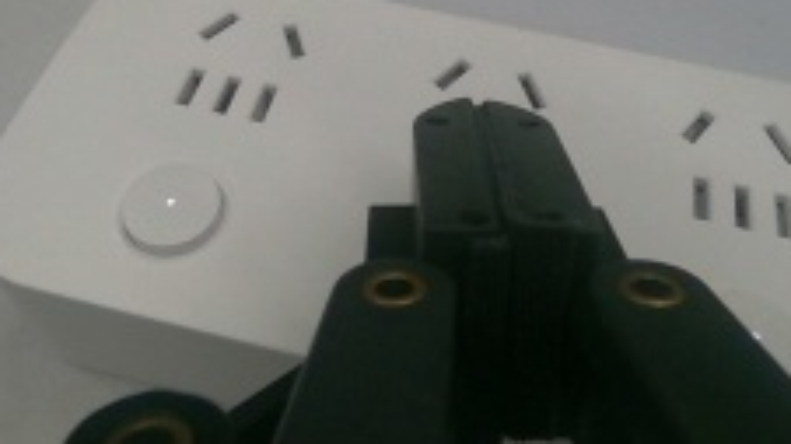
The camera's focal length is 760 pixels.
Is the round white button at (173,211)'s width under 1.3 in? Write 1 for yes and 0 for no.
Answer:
1
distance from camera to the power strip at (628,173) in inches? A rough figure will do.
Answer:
5 in
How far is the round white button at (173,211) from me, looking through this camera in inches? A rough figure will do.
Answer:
4 in
